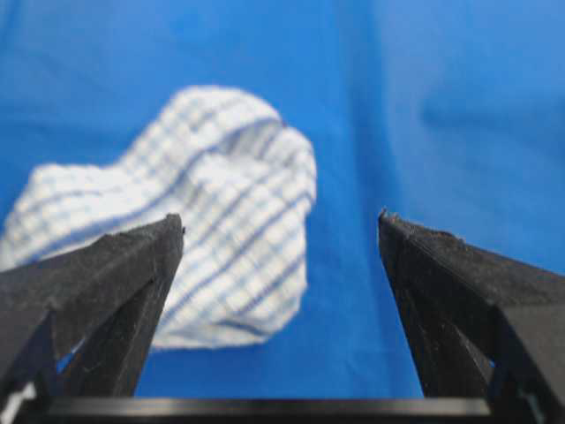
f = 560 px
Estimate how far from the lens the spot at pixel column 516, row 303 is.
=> 93 millimeters.
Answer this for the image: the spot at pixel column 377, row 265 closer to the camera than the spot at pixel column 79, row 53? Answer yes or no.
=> Yes.
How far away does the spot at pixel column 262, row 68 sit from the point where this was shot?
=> 457 millimeters.
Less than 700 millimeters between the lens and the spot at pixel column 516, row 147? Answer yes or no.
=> Yes.
